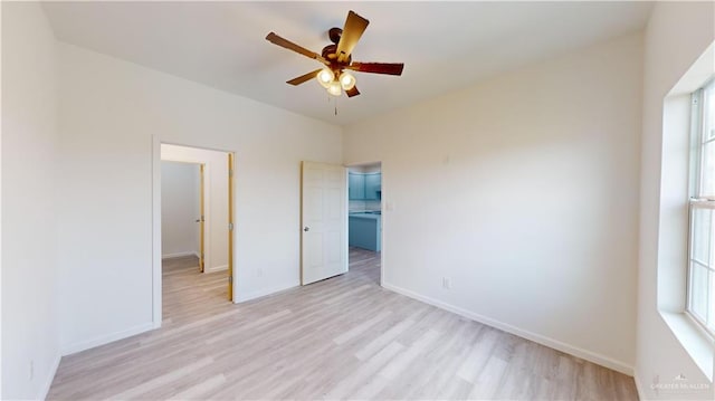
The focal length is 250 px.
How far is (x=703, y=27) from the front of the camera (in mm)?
1050

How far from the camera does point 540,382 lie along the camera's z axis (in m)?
1.89

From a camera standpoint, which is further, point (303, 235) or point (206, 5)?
point (303, 235)

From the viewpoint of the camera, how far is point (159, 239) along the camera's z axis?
105 inches

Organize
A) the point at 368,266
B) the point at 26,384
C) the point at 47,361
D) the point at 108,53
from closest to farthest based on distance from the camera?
the point at 26,384 < the point at 47,361 < the point at 108,53 < the point at 368,266

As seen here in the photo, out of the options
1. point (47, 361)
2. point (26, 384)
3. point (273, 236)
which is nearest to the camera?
point (26, 384)

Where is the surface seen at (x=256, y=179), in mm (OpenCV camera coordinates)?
(-1399, -294, 3484)

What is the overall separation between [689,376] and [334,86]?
8.23 feet

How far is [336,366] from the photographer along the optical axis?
2.07 meters

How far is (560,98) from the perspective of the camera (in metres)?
2.28

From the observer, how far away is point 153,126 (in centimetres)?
264

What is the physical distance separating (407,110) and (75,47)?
3.44 m

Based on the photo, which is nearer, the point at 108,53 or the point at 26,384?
the point at 26,384

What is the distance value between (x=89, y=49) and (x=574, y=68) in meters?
4.30

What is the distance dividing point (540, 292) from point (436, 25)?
2523mm

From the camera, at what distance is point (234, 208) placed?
3.28 meters

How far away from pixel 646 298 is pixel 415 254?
83.0 inches

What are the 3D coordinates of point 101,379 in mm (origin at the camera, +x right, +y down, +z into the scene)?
(-1940, 1353, 1906)

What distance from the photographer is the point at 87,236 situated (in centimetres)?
229

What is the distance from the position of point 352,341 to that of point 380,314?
64 cm

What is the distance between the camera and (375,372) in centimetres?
201

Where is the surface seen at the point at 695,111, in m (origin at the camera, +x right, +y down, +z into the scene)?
(1.92, -0.51, 1.43)
